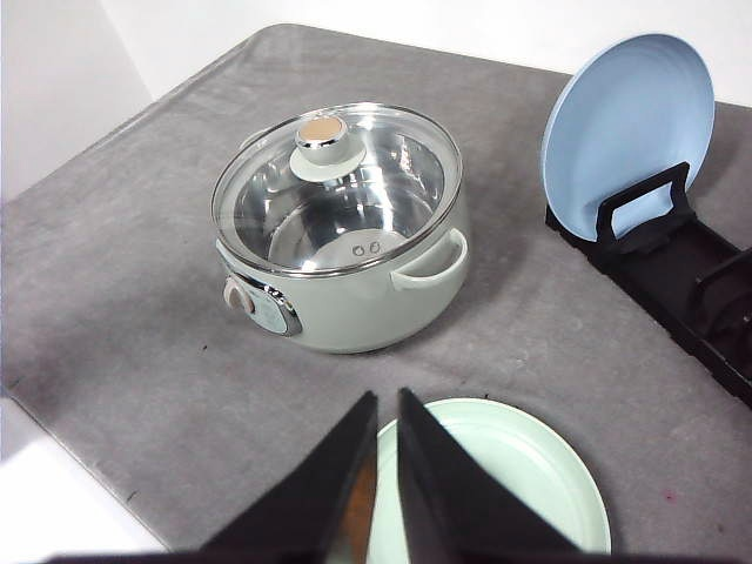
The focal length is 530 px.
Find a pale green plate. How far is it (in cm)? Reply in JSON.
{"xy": [529, 471], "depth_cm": 43.1}
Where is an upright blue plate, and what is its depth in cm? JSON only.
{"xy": [629, 118], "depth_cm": 52.9}
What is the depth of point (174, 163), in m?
0.80
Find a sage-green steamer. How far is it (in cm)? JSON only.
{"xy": [366, 319], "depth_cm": 47.2}
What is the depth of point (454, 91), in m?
0.81
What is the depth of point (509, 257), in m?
0.59
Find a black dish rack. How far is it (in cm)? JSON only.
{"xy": [682, 270], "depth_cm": 53.1}
